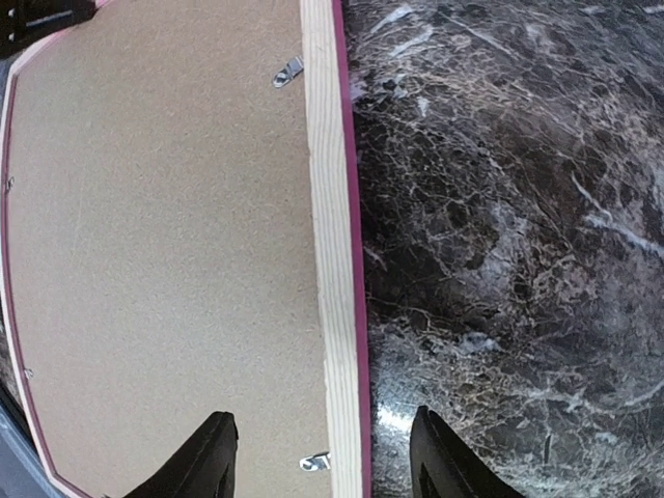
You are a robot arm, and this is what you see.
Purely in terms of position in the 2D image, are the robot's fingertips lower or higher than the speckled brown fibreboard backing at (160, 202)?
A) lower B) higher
A)
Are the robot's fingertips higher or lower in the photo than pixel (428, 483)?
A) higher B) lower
A)
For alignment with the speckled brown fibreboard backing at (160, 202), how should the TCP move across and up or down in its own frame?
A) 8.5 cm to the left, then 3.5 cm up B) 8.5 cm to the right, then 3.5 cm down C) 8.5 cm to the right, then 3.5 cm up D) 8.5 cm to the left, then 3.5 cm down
A)
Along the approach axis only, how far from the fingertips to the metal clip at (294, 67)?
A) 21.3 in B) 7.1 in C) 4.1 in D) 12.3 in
C)
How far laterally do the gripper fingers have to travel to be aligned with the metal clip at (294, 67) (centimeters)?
1.3 cm to the left.
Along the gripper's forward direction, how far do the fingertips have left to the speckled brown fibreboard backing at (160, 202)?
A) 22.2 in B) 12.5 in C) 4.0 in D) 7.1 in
C)
